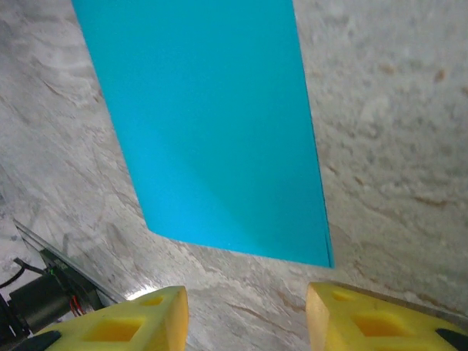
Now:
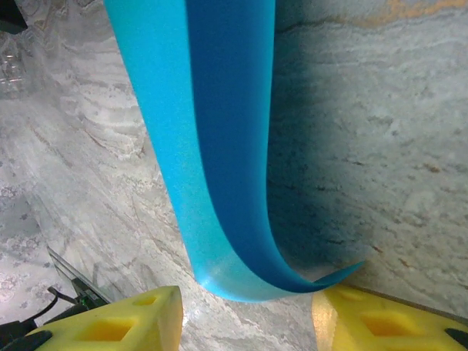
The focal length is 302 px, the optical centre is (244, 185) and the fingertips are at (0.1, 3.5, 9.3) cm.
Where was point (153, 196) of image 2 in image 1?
[114, 144]
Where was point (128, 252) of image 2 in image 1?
[93, 211]
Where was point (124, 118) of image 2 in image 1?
[78, 57]
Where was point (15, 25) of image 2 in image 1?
out of view
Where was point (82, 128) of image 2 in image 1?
[37, 75]
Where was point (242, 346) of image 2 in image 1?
[207, 296]
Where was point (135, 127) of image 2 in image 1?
[91, 66]
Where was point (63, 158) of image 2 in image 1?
[20, 114]
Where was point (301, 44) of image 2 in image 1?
out of view
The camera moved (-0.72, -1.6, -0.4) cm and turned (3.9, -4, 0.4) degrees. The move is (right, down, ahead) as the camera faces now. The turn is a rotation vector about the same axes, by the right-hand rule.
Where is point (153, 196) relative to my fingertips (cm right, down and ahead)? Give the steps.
Same point in image 1: (114, 144)
Lens distortion: small
Corrected for the turn = (114, 144) rotated by (-3.9, 4, -0.4) degrees = (139, 166)
Disparity in y = 166 − 196 = -30 px
Pixels from centre = 166 − 185 = -19 px
Depth = (focal length × move down − pixels from centre × move ahead) / disparity = (302 × (-1.6) − (-19) × (-0.4)) / (-30) = (-483.2 − 7.6) / (-30) = -490.8 / (-30) = 16.4 cm
Right of the camera = (x − centre x) × depth / focal length = (153 − 244) × 16.4 / 302 = -4.9 cm
Down from the camera = (y − centre y) × depth / focal length = (196 − 185) × 16.4 / 302 = 0.6 cm
From the fingertips = (right, down, depth) − fingertips = (-4.9, 0.6, 16.4) − (0.1, 3.5, 9.3) = (-5.0, -2.9, 7.1) cm
Between the fingers? no
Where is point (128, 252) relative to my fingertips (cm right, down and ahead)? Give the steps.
Same point in image 1: (93, 211)
Lens distortion: small
Corrected for the turn = (93, 211) rotated by (-3.9, 4, -0.4) degrees = (118, 232)
Disparity in y = 232 − 252 = -20 px
Pixels from centre = 232 − 185 = 47 px
Depth = (focal length × move down − pixels from centre × move ahead) / disparity = (302 × (-1.6) − 47 × (-0.4)) / (-20) = (-483.2 − (-18.8)) / (-20) = -464.4 / (-20) = 23.2 cm
Right of the camera = (x − centre x) × depth / focal length = (128 − 244) × 23.2 / 302 = -8.9 cm
Down from the camera = (y − centre y) × depth / focal length = (252 − 185) × 23.2 / 302 = 5.1 cm
From the fingertips = (right, down, depth) − fingertips = (-8.9, 5.1, 23.2) − (0.1, 3.5, 9.3) = (-9.0, 1.6, 13.9) cm
Between the fingers? no
